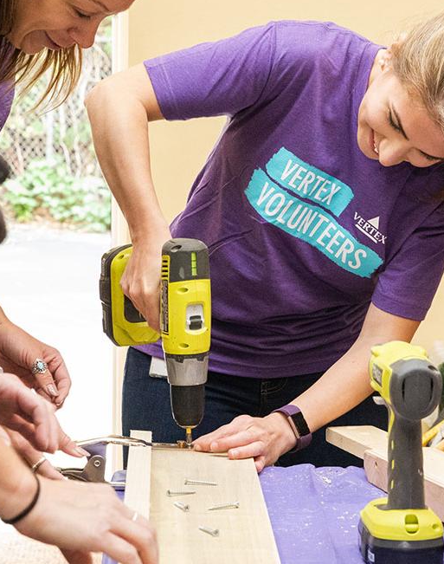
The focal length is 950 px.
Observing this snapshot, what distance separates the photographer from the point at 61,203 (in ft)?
28.3

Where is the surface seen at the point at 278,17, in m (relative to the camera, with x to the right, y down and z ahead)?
(0.18, -0.86, 3.09)

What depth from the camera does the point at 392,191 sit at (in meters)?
1.80

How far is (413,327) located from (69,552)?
998mm

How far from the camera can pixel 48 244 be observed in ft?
27.6

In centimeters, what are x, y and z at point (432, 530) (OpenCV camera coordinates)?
(29, 35, 134)

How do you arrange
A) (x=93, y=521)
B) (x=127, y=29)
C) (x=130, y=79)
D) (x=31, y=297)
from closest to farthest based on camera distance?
(x=93, y=521) < (x=130, y=79) < (x=127, y=29) < (x=31, y=297)

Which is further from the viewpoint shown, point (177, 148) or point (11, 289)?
point (11, 289)

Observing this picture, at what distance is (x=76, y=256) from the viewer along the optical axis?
26.2 feet

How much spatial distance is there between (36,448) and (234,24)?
6.62 feet

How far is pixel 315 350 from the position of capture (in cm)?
200

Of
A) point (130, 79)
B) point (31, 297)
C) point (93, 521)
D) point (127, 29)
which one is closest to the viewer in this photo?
point (93, 521)

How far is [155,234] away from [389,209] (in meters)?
0.45

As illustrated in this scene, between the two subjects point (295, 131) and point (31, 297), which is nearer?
point (295, 131)

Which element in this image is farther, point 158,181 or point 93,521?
point 158,181

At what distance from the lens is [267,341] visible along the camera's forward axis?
195 cm

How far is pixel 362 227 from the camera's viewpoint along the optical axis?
181cm

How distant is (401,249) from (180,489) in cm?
65

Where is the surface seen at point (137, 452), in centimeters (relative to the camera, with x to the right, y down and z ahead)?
(-15, 30, 166)

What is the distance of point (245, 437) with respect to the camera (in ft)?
5.68

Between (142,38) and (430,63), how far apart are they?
5.39ft

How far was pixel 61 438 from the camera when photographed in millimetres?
1411

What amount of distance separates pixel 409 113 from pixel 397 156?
0.09 metres
